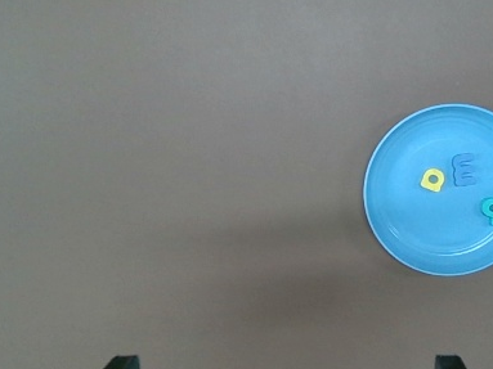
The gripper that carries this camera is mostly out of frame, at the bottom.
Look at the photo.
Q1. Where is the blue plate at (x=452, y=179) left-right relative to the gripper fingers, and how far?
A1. Right 6.4 inches

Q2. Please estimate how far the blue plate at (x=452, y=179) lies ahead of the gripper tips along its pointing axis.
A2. Approx. 16.3 inches

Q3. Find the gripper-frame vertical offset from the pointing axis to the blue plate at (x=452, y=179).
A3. Up 1.0 inches

